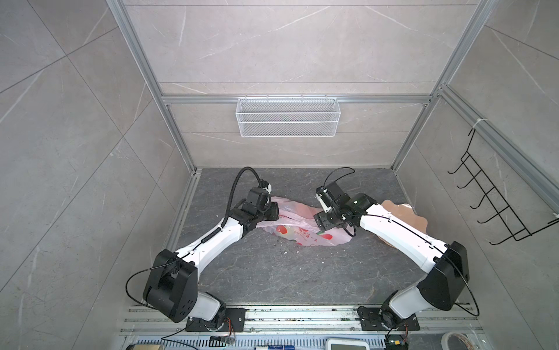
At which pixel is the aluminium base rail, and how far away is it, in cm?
(261, 321), 75.8 cm
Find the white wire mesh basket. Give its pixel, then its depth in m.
(302, 111), 0.938 m
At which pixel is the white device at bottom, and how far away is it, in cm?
(331, 344), 66.7 cm
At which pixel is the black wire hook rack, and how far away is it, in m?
(518, 232), 0.592 m
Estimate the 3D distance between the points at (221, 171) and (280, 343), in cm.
87.0
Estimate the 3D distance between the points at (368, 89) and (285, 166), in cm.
56.8
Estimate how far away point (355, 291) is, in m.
0.812
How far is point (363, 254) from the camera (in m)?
0.906
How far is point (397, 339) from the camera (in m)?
0.717
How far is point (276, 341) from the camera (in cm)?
71.3
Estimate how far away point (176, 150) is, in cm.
110.0
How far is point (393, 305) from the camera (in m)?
0.629
